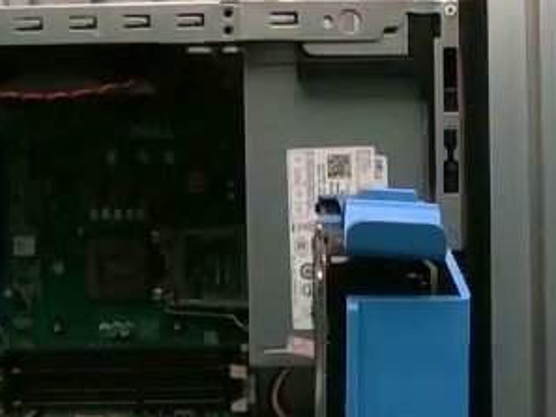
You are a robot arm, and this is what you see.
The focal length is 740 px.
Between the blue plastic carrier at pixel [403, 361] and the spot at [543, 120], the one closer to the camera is the blue plastic carrier at pixel [403, 361].
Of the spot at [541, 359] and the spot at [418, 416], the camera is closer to the spot at [418, 416].
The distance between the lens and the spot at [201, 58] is 444 millimetres.
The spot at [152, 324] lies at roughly 464 millimetres from the camera.
